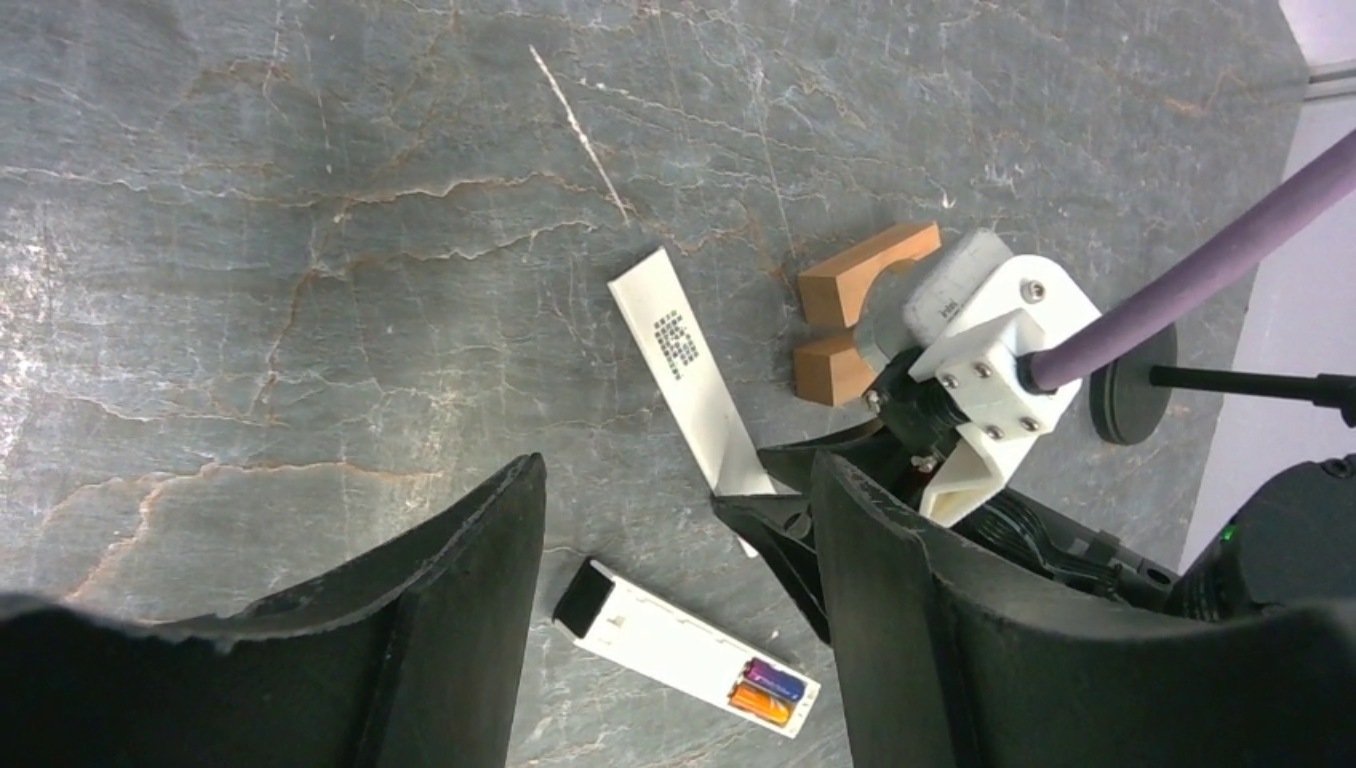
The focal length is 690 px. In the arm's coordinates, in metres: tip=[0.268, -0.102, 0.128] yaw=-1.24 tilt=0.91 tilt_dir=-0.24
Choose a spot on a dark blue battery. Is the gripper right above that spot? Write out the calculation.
Dark blue battery: pixel (765, 676)
Where the gripper would land: (489, 400)
Error right in the picture ≈ 0.118 m
Error up in the picture ≈ -0.139 m
Picture right, in the arm's axes = (cos(yaw), sin(yaw)) = (cos(-1.24), sin(-1.24)) = (0.325, -0.946)
Picture up, in the arm's axes = (-sin(yaw), cos(yaw)) = (0.946, 0.325)
Move = error right × picture right + error up × picture up = 0.118 × (0.325, -0.946) + (-0.139) × (0.946, 0.325) = (-0.093, -0.157) m
Goal = tip + move = (0.268, -0.102) + (-0.093, -0.157) = (0.175, -0.259) m
Distance to move = √((-0.093)² + (-0.157)²) = 0.182 m
Lined up (within 0.02 m)? 0.182 ≥ 0.02, so no
